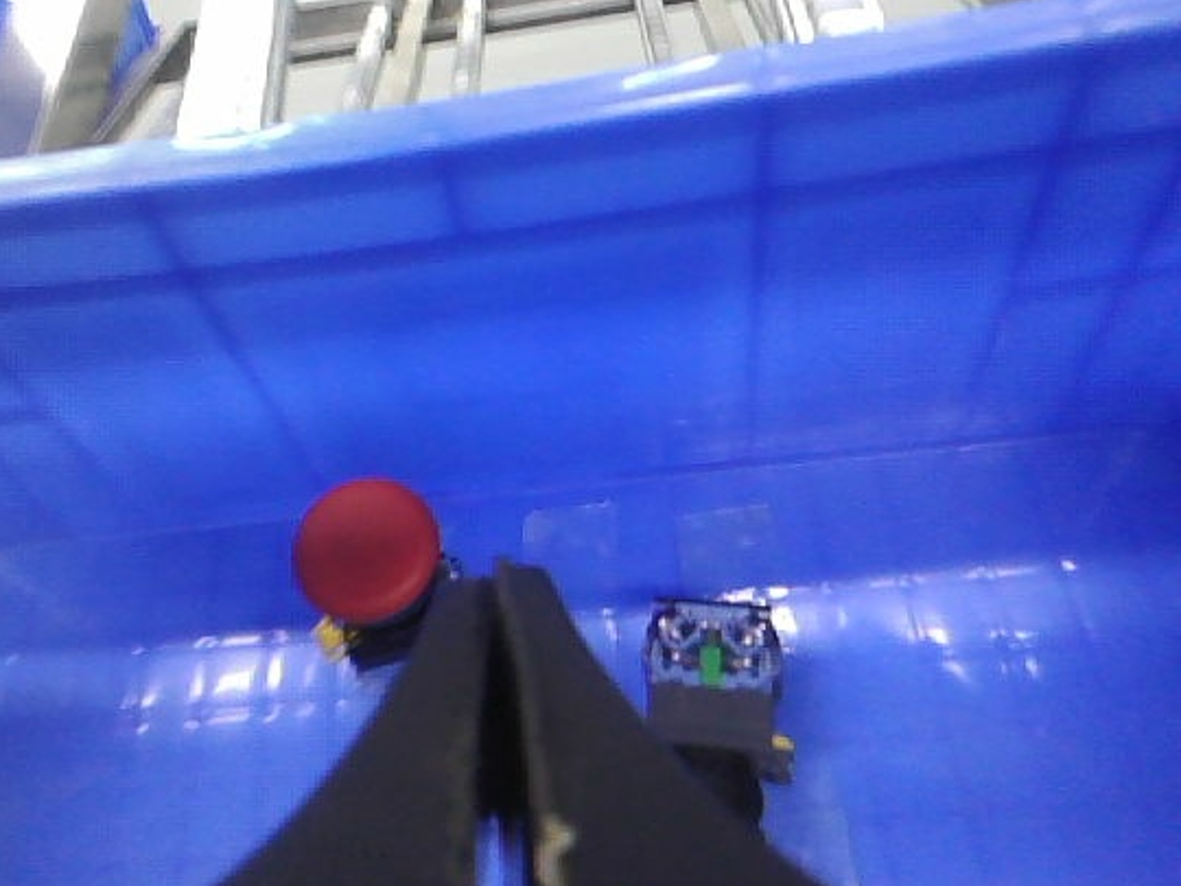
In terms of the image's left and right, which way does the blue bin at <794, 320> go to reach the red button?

Left.

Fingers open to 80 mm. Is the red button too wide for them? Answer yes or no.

No.

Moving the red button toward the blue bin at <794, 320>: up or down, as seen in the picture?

Up.

